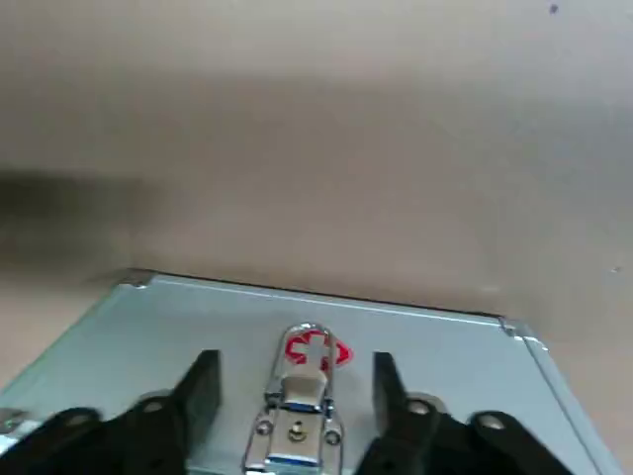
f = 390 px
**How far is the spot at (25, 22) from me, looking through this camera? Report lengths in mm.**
about 187mm

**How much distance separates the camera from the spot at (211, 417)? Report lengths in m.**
about 0.132m

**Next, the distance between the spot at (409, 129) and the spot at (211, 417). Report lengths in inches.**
about 6.1in

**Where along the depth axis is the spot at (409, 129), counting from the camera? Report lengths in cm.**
about 19.0cm

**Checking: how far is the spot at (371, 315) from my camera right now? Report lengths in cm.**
about 21.4cm

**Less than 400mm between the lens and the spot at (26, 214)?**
yep

